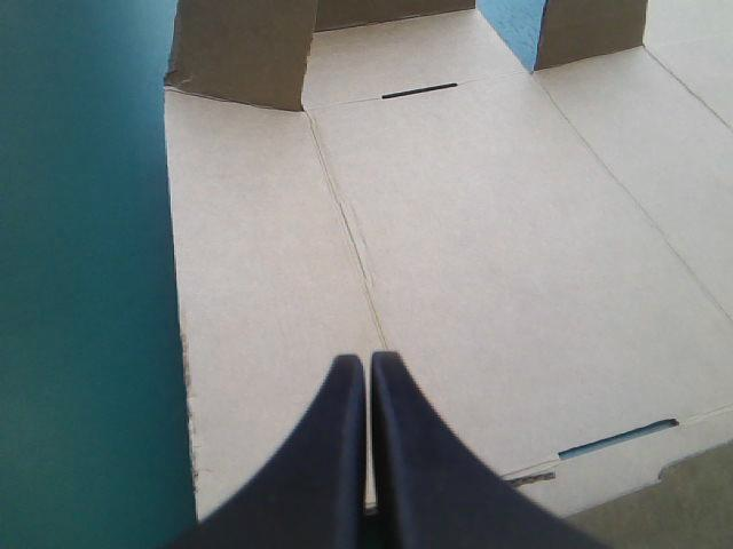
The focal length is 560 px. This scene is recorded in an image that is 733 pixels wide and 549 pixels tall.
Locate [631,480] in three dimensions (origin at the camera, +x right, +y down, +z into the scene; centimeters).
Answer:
(11.8, 10.3, 25.0)

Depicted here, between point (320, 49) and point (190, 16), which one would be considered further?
point (320, 49)

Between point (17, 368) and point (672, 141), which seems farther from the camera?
point (672, 141)

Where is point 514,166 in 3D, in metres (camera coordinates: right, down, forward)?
(0.103, -0.054, 0.382)

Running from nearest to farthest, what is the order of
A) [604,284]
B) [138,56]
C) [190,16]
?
[604,284]
[190,16]
[138,56]

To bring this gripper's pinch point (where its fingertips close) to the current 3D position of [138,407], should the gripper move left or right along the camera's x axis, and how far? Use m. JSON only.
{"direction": "left", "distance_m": 0.109}

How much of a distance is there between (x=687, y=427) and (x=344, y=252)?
193mm

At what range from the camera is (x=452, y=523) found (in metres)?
0.06

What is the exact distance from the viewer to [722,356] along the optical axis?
289 mm

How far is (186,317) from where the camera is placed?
304 mm

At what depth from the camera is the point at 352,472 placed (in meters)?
0.07

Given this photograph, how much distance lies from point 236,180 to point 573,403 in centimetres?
24.2

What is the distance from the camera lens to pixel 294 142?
0.40 meters

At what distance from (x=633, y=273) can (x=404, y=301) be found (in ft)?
0.43

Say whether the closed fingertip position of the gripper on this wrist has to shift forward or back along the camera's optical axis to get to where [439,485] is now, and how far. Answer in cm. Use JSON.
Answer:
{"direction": "back", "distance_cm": 5.0}

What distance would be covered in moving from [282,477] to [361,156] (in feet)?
1.08

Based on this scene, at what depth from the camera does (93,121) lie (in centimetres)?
41.6

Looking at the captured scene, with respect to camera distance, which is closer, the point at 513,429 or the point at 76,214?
the point at 513,429

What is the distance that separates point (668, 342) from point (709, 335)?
0.02m

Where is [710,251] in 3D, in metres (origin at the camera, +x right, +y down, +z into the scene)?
(0.203, 0.003, 0.333)

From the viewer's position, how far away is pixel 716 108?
16.51 inches

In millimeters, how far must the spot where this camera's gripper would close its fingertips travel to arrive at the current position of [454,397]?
167

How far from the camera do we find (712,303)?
1.016 feet

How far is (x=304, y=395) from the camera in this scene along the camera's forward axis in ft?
0.91

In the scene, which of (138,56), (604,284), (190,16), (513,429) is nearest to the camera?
(513,429)

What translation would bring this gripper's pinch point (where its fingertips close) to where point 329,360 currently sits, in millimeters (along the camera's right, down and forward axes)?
(-18, 27, 168)

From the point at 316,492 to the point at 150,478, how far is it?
21.6 centimetres
